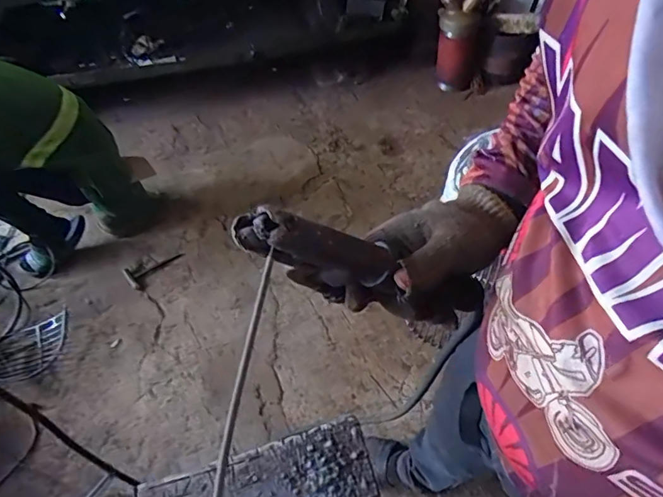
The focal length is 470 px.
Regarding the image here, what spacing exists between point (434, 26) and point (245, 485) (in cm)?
232.1

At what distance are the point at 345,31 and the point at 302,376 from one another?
157.4 cm

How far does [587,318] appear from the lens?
0.238 metres

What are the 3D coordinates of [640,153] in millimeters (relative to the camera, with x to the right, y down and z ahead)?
(117, -36, 170)

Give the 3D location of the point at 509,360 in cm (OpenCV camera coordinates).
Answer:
(11.3, 7.1, 29.0)

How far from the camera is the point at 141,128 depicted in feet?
6.447

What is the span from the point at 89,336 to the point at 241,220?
132.2 cm

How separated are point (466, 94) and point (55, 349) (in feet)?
6.231

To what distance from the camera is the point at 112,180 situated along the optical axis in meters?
1.520

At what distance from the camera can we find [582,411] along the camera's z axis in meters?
0.234

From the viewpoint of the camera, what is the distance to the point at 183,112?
2.063 meters

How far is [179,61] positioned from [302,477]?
6.679 feet

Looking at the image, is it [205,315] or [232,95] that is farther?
[232,95]

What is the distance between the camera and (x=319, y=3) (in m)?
2.065

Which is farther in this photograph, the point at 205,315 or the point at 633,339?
the point at 205,315

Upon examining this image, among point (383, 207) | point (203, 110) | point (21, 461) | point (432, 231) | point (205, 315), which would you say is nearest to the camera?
point (432, 231)

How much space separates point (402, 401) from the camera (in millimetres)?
1244

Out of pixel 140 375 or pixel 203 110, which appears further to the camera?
pixel 203 110

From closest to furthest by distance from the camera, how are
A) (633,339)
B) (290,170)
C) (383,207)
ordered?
(633,339), (383,207), (290,170)

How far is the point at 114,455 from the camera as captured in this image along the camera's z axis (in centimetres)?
121.6

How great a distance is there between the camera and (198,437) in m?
1.223

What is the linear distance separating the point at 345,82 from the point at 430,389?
156.1 cm

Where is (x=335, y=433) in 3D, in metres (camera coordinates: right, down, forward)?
(0.003, 0.121, 0.309)
